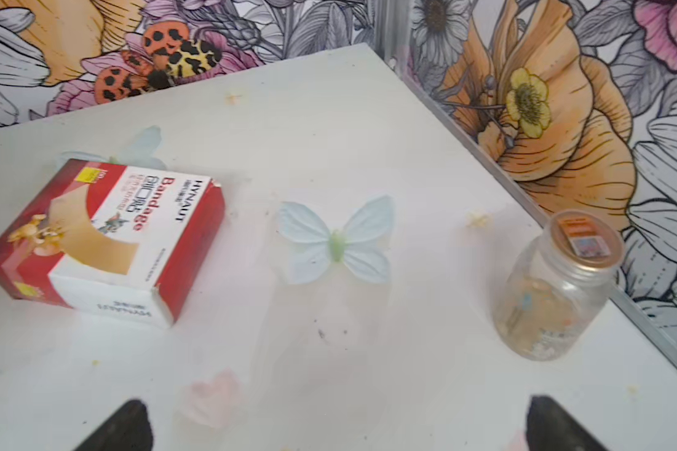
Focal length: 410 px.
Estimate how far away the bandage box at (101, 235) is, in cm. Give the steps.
True size ≈ 14.0 cm
Edges: (14, 220), (205, 254)
Apparent size = √((205 - 14)² + (254 - 220)²) = 194 px
Distance = focal length · true size / apparent size = 410 · 14.0 / 194 = 29.6 cm
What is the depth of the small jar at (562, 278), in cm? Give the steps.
True size ≈ 10.0 cm
Edges: (514, 351), (602, 220)
Apparent size = √((602 - 514)² + (351 - 220)²) = 158 px
Distance = focal length · true size / apparent size = 410 · 10.0 / 158 = 25.9 cm
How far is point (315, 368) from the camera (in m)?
0.276
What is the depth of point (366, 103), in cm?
47.7
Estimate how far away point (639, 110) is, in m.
0.310
